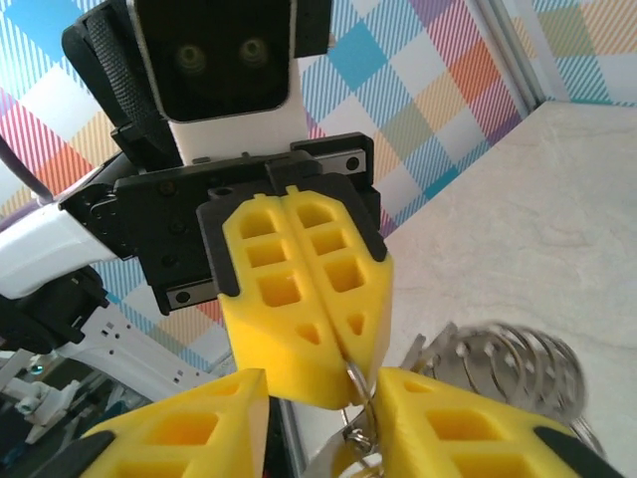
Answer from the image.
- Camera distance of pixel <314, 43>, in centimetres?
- approx. 12.5 centimetres
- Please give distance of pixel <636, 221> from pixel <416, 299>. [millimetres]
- approx. 295 millimetres
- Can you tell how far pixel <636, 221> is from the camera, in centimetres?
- approx. 46.7 centimetres
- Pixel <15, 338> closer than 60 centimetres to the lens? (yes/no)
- yes
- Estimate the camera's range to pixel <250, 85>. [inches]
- approx. 4.8 inches
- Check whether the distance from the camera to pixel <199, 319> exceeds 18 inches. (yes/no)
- yes
